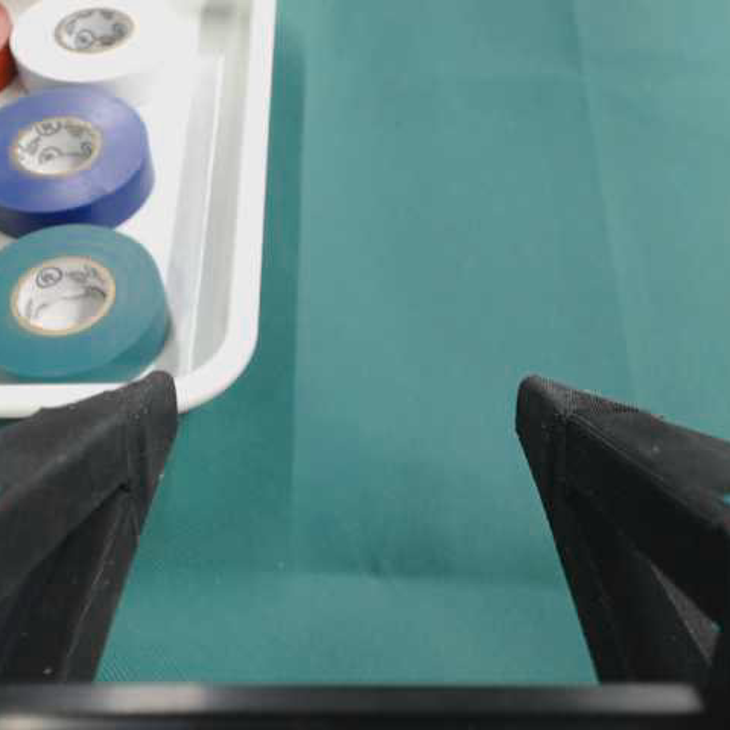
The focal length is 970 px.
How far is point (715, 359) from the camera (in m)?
0.352
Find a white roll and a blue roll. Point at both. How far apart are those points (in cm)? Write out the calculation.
White roll: pixel (116, 46), depth ≈ 43.3 cm
Blue roll: pixel (63, 155), depth ≈ 41.6 cm
Offset in the image plane ≈ 5.6 cm
Depth offset = 43.3 − 41.6 = 1.7 cm
Straight-line distance = √(offset in the image plane² + depth offset²) = √(5.6² + 1.7²) = 5.9 cm
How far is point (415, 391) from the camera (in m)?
0.345
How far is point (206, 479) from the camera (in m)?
0.323
